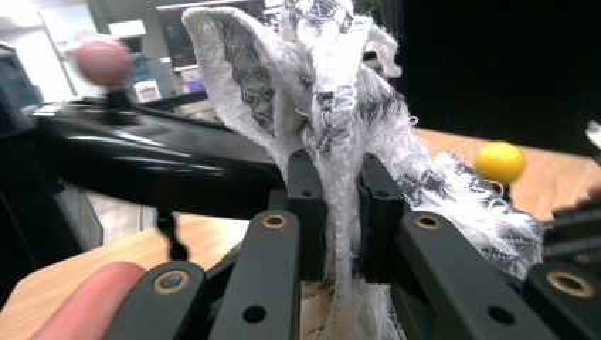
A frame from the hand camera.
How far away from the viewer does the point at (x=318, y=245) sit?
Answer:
Somewhere near 8.3 centimeters.
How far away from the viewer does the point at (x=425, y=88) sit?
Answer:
Somewhere near 148.7 centimeters.
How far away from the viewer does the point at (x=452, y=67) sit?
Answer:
Somewhere near 135.3 centimeters.
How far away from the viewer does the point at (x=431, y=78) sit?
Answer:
Somewhere near 145.4 centimeters.
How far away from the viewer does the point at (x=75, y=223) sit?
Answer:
Somewhere near 134.3 centimeters.
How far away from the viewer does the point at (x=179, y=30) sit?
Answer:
Somewhere near 169.7 centimeters.
